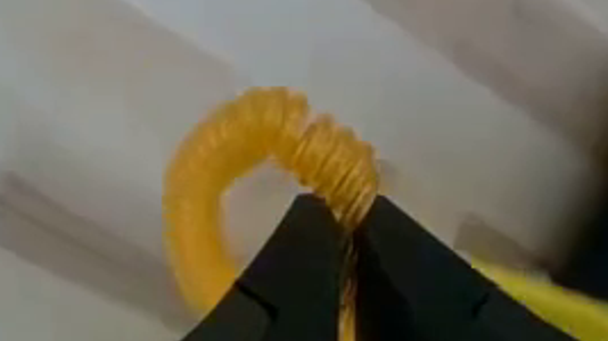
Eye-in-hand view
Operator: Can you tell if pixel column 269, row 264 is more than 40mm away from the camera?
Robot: Yes
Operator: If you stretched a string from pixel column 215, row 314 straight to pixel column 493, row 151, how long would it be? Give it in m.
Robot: 0.234m
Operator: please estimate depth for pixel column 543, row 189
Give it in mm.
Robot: 301mm
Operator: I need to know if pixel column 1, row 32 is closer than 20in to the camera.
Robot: Yes
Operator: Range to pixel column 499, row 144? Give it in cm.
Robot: 29.0cm
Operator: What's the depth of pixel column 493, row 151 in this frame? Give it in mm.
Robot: 289mm
